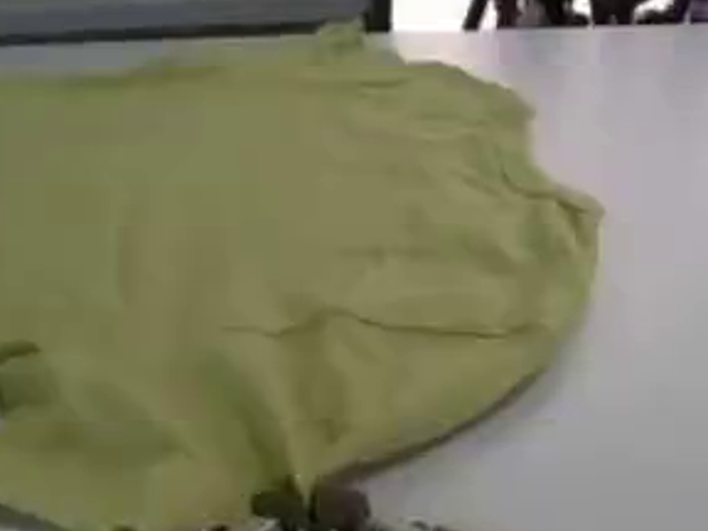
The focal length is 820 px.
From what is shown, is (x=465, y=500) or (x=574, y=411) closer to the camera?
(x=465, y=500)

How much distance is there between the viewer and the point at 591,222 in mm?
384

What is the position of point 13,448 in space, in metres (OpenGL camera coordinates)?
(-0.108, -0.058, -0.247)

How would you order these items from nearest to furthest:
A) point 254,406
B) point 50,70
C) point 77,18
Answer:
point 254,406 → point 50,70 → point 77,18

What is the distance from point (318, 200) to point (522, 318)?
138mm

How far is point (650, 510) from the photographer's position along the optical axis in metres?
0.232

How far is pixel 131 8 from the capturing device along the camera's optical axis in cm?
114.6

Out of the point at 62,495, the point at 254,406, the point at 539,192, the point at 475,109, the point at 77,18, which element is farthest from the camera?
the point at 77,18

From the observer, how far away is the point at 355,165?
1.482ft

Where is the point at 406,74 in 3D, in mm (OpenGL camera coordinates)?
(35, 130, -579)

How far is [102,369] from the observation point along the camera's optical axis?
0.279m

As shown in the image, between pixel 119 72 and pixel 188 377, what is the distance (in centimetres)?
38.5

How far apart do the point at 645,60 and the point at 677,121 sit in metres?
0.127

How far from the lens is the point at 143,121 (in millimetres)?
516

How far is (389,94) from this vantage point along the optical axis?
54.7 centimetres

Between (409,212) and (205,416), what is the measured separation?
0.568 ft

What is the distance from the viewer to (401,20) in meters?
1.536

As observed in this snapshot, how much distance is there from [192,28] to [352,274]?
88.0cm

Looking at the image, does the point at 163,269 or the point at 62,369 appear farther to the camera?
the point at 163,269

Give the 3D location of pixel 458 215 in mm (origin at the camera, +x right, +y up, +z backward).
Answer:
(49, 23, -396)

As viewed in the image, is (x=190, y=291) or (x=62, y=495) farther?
(x=190, y=291)

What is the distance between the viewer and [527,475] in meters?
0.244

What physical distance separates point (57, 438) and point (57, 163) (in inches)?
9.82
